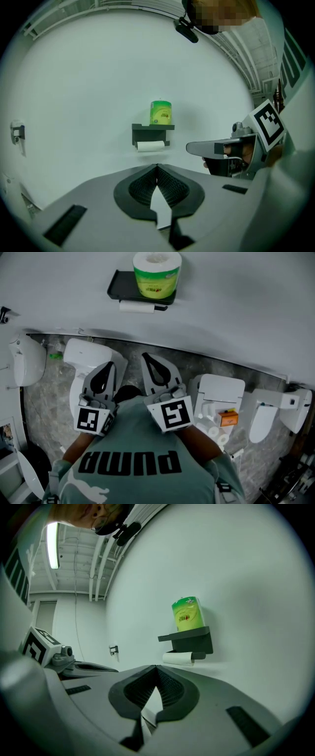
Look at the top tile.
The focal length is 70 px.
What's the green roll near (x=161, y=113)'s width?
approx. 8.6cm
